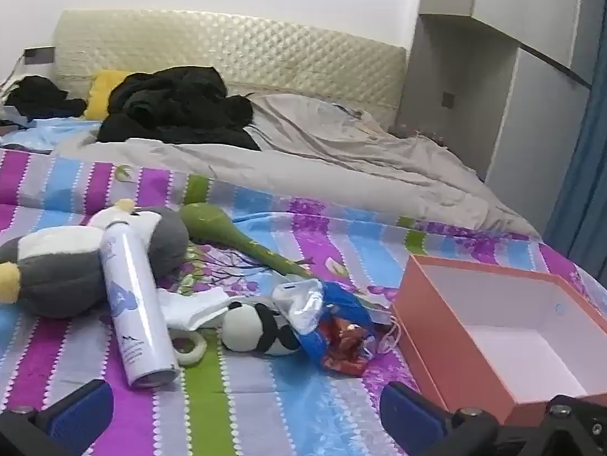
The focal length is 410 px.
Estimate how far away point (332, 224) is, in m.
0.838
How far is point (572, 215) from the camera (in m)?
1.985
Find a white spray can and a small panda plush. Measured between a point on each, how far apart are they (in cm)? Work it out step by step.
White spray can: pixel (139, 324), depth ≈ 45.3 cm
Small panda plush: pixel (249, 327), depth ≈ 51.2 cm
Difference across the image ≈ 12.5 cm
Depth difference = 51.2 − 45.3 = 5.9 cm
Straight-line distance = √(difference across the image² + depth difference²) = √(12.5² + 5.9²) = 13.8 cm
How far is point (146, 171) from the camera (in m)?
0.811
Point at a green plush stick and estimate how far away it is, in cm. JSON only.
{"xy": [204, 220], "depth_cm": 75.7}
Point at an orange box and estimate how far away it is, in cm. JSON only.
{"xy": [497, 339], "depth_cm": 61.2}
